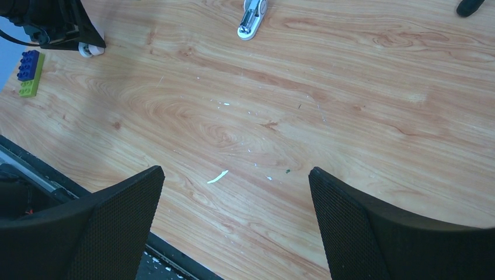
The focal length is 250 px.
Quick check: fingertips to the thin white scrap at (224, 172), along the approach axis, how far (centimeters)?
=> 10.6 cm
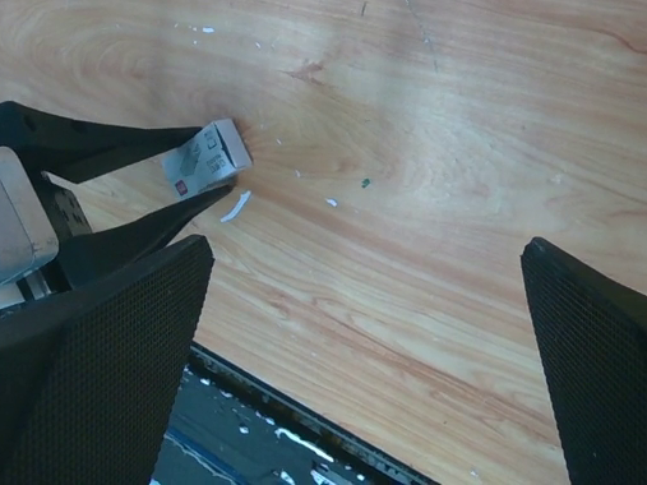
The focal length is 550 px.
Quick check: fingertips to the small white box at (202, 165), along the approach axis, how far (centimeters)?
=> 13.0 cm
